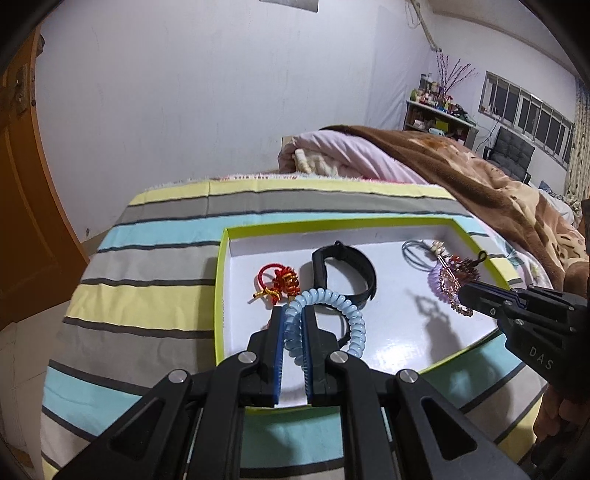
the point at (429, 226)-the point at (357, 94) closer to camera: point at (429, 226)
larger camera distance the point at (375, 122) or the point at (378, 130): point at (375, 122)
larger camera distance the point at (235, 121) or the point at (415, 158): point at (235, 121)
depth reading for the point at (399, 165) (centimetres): 49.4
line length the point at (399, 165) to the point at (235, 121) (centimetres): 89.5
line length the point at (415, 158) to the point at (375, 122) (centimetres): 142.7
